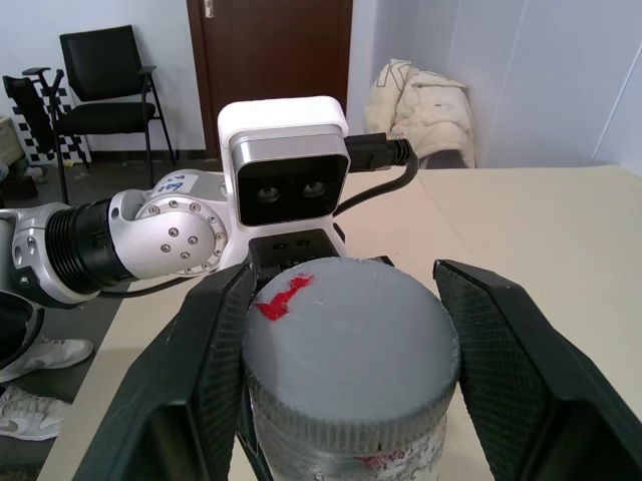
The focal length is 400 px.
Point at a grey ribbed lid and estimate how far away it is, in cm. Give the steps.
Location: (353, 371)
Endpoints: (244, 356), (458, 356)
Apparent size = 458 − 244 = 214 px
True size ≈ 4.5 cm
Distance = focal length × true size ÷ apparent size = 400 × 4.5 ÷ 214 = 8.4 cm
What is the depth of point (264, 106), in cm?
14.7
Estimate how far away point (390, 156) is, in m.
0.18
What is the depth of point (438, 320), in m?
0.09
